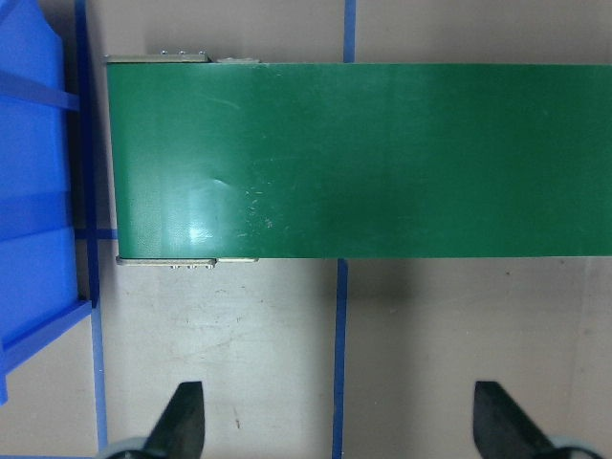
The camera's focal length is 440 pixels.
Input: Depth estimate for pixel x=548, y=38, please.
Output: Around 40.1 centimeters.
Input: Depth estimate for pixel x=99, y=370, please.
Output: Around 44.3 centimeters.
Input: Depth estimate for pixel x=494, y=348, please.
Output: Around 44.5 centimeters.
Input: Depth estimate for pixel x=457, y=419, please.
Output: Around 45.6 centimeters.
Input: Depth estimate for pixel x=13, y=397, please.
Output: Around 44.6 centimeters.
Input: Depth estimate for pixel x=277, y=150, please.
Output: Around 34.6 centimeters.
